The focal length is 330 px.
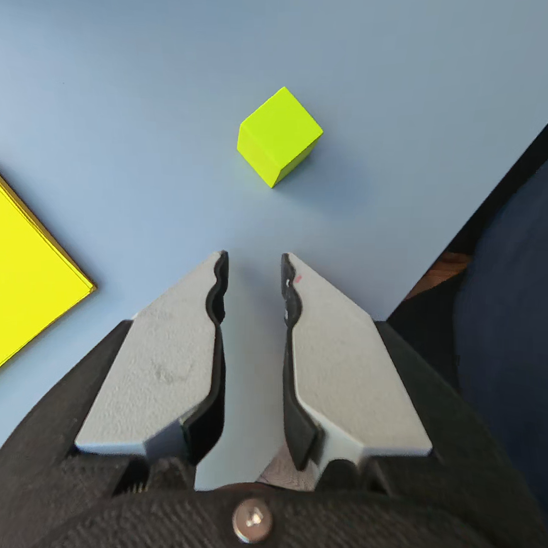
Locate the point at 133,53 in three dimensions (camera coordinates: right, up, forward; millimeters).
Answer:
(-67, 105, 160)

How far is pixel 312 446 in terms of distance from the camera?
0.070 meters

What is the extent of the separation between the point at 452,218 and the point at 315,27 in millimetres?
120

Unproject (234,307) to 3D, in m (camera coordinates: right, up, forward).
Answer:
(-0.020, -0.016, 0.161)

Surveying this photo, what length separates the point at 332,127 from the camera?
0.174 meters

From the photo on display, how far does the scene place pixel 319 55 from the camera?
175 mm

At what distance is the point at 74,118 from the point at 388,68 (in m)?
0.158

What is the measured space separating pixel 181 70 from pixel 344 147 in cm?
8.8

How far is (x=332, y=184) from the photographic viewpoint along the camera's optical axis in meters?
0.172

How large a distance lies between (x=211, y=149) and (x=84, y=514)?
5.93 inches

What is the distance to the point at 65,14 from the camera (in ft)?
0.510

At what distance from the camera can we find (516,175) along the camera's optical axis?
230mm

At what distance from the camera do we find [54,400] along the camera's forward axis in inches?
2.71

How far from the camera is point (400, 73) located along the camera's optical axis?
0.181 meters

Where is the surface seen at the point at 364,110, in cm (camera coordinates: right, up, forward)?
(4.6, 8.3, 17.7)

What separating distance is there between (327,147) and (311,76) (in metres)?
0.037

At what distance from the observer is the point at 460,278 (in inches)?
8.93
